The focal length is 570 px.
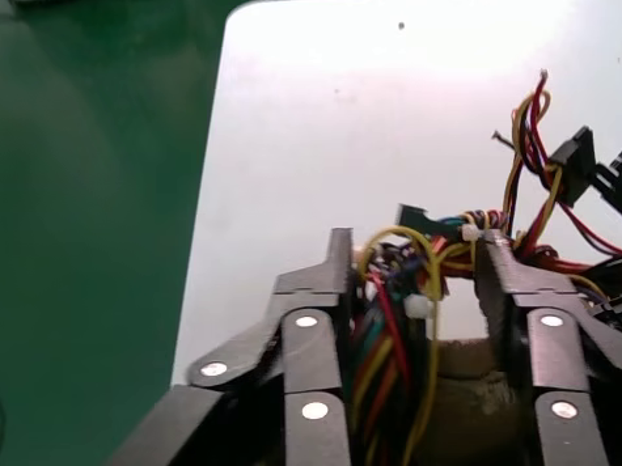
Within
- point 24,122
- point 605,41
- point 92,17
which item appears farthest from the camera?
point 92,17

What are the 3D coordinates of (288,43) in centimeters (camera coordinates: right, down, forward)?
(-2.5, -23.2, 71.1)

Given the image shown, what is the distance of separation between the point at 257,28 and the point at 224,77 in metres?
0.102

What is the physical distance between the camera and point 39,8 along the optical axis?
230.6 centimetres

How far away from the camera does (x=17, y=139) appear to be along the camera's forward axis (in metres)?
1.835

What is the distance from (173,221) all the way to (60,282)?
30.3 cm

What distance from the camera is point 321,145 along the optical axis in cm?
59.6

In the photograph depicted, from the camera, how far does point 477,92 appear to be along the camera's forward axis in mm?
623

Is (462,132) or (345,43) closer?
(462,132)

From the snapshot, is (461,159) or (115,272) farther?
(115,272)

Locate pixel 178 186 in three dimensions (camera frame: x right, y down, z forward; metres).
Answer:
(-0.360, -0.128, 1.637)

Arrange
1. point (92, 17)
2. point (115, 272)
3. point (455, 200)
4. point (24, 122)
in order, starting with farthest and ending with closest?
point (92, 17) → point (24, 122) → point (115, 272) → point (455, 200)

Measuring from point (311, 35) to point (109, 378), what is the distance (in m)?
0.912

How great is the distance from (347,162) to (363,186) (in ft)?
0.121

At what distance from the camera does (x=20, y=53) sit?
2.125 meters

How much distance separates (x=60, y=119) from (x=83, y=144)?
0.159 meters

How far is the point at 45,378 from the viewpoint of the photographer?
4.294ft

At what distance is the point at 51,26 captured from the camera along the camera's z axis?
2.221 m

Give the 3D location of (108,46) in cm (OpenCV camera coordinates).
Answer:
(-70.3, -65.4, 210.4)

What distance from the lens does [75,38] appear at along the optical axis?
84.72 inches

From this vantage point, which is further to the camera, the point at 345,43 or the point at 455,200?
the point at 345,43

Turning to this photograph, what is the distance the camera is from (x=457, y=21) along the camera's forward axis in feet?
2.322

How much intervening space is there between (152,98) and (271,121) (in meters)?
1.383
